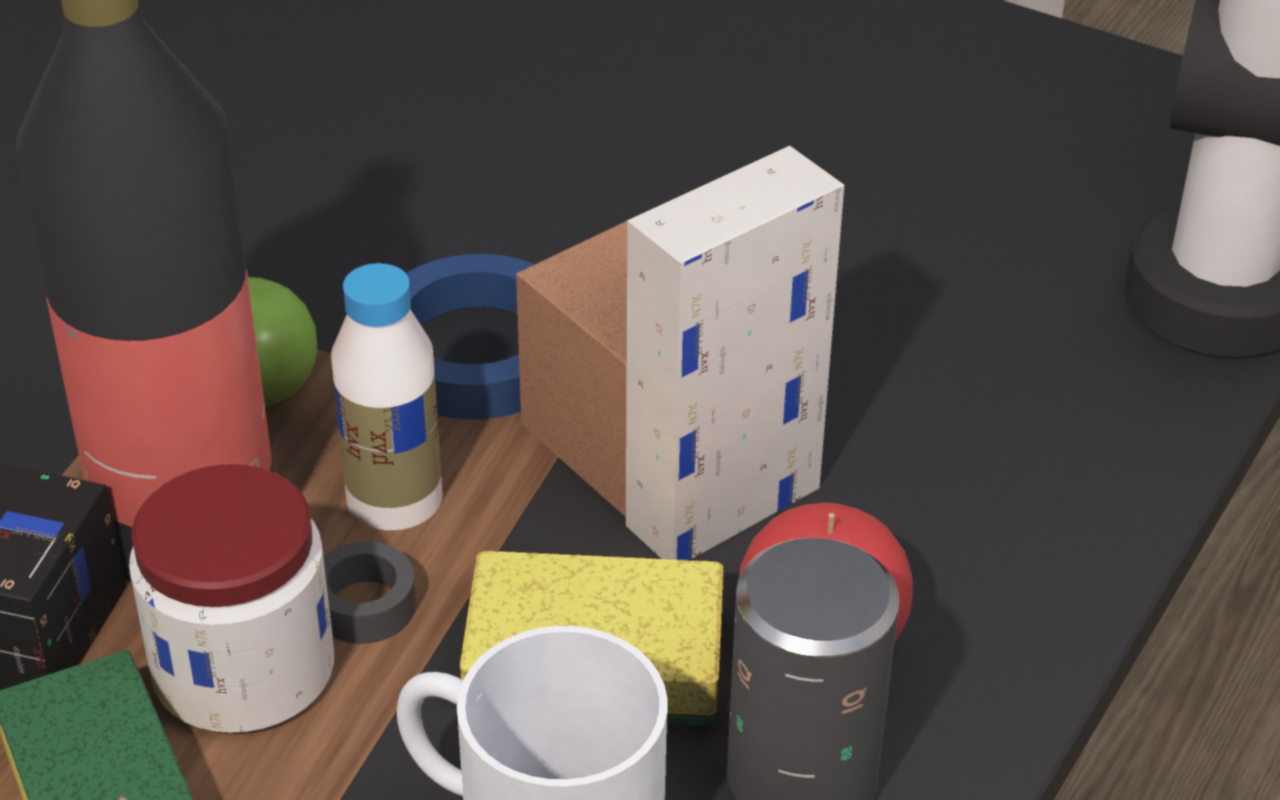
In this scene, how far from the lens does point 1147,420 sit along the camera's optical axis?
1.206 metres

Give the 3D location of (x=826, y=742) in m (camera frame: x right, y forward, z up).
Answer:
(0.077, 0.960, -0.141)

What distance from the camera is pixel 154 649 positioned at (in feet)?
3.351

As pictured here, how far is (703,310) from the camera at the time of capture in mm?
1027

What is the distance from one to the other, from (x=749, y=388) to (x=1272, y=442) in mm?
1352

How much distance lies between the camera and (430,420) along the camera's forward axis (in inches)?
43.76

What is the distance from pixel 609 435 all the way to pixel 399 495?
0.105m

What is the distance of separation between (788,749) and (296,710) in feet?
0.750

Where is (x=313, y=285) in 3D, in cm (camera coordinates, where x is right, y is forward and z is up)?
(-17.9, 128.3, 6.3)

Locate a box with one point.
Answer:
(729, 352)

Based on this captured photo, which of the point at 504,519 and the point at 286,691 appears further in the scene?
the point at 504,519

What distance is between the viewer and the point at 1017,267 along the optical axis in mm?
1300

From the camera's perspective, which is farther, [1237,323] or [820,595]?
[1237,323]

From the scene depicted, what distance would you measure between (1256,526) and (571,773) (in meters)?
1.349

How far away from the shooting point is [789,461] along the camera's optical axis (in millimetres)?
1135

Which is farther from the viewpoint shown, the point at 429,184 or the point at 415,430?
the point at 429,184

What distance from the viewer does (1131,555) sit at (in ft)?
3.718

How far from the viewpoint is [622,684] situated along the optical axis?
3.170 feet
